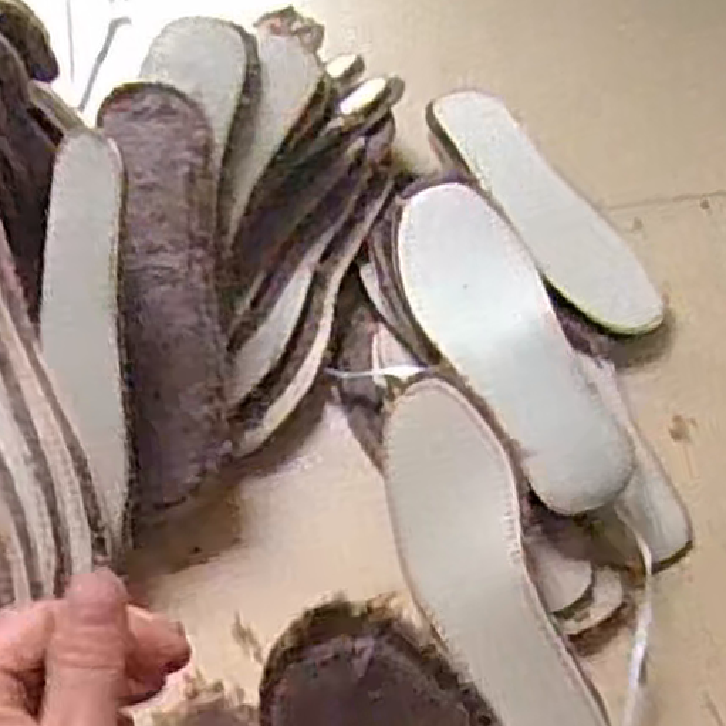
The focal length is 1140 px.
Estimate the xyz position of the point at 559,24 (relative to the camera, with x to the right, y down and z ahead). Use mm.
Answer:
(169, -290, 987)

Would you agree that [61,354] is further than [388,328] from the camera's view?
No

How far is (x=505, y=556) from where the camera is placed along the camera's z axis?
61.9cm

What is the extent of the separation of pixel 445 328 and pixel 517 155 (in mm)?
212

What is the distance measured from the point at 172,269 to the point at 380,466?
0.174 metres

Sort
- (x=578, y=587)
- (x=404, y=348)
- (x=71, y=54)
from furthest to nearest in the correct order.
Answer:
1. (x=71, y=54)
2. (x=404, y=348)
3. (x=578, y=587)

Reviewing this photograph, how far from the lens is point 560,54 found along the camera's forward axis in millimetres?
977

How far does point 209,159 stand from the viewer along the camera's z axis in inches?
26.76

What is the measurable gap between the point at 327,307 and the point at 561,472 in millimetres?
202

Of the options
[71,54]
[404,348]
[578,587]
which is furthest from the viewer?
[71,54]

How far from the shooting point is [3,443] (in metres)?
0.657

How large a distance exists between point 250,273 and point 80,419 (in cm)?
14.6

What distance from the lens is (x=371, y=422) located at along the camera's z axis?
0.727 metres

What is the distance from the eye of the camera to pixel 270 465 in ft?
2.401

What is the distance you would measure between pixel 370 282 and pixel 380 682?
429 millimetres

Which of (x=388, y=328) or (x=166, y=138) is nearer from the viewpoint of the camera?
(x=166, y=138)

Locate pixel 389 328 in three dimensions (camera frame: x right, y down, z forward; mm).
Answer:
(18, -22, 736)

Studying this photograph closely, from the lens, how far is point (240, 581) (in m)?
0.700

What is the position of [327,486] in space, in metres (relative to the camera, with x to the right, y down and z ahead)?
(-0.022, 0.078, 0.723)

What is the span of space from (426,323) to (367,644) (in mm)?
363

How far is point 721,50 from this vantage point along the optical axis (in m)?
0.929

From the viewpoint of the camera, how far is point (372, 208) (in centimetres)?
77.6
